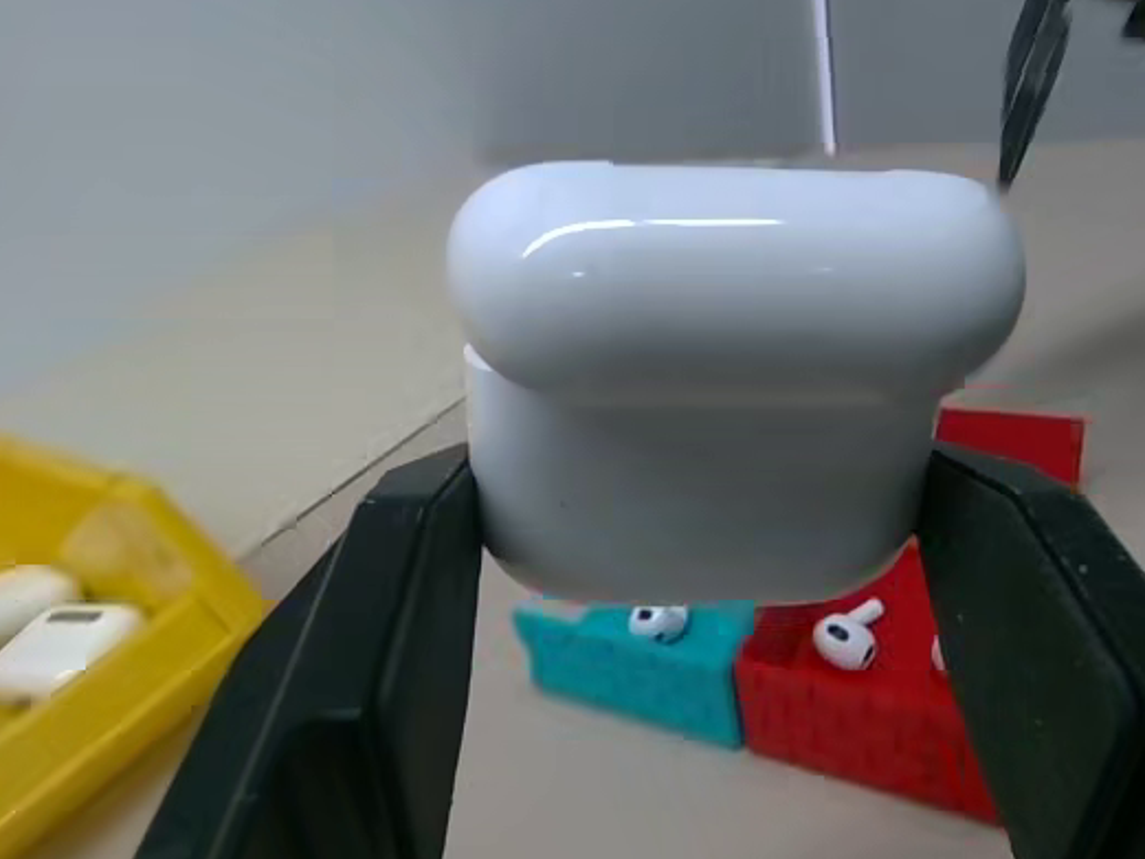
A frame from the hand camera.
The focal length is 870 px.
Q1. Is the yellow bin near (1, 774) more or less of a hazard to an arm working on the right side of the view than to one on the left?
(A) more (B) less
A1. (B)

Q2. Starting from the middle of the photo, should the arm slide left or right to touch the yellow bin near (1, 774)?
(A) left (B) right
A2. (A)

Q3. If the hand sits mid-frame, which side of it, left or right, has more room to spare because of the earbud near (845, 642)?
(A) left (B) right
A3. (A)

